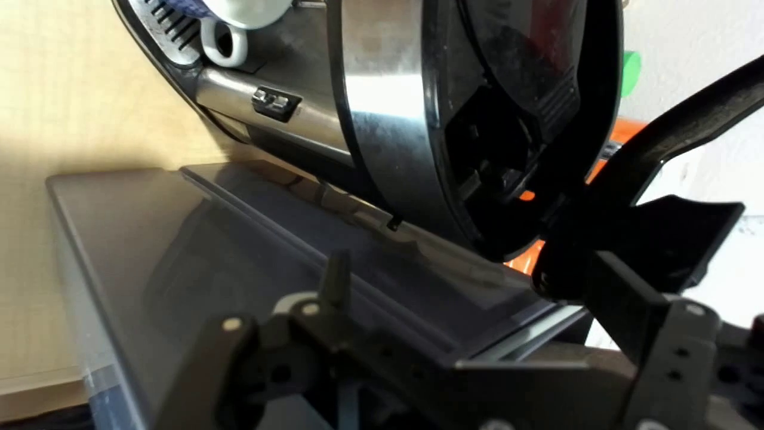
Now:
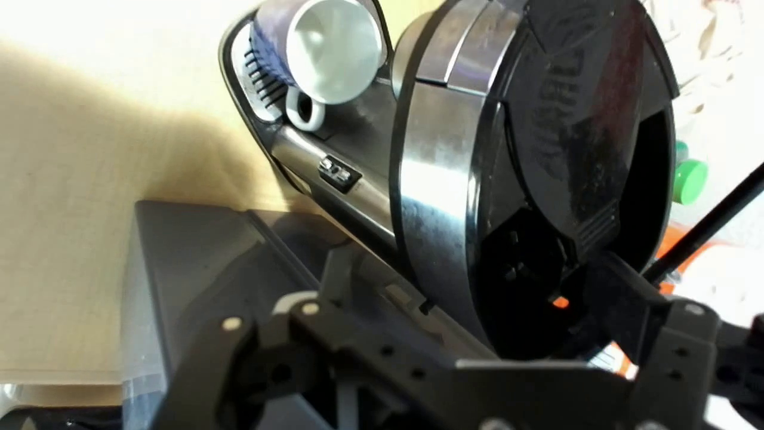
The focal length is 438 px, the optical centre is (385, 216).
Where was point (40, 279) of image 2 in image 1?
out of view
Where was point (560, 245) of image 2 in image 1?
[523, 126]
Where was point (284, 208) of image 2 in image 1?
[222, 158]
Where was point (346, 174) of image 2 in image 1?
[284, 100]
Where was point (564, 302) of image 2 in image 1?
[531, 195]
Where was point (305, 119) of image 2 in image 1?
[227, 54]
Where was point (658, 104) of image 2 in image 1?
out of view
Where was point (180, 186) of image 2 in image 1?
[99, 153]
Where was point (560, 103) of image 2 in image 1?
out of view
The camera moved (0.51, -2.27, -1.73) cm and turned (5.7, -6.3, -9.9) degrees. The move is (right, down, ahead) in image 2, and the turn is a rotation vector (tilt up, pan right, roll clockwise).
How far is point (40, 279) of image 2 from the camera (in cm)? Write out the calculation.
Match in image 1: out of view, so can't triangulate
Depth by eye: about 38.1 cm
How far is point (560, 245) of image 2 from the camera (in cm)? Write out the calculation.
Match in image 1: (523, 126)
Lens distortion: small
With the camera's turn undone = (523, 126) rotated by (-5.7, 6.3, 9.9) degrees = (586, 197)
Disparity in y = 197 - 245 = -48 px
Pixels from centre = 197 - 216 = -19 px
Depth = (focal length * move down - pixels from centre * move ahead) / disparity = (438 * (-2.27) - (-19) * (-1.73)) / (-48) = (-994.26 - 32.87) / (-48) = -1027.13 / (-48) = 21.4 cm
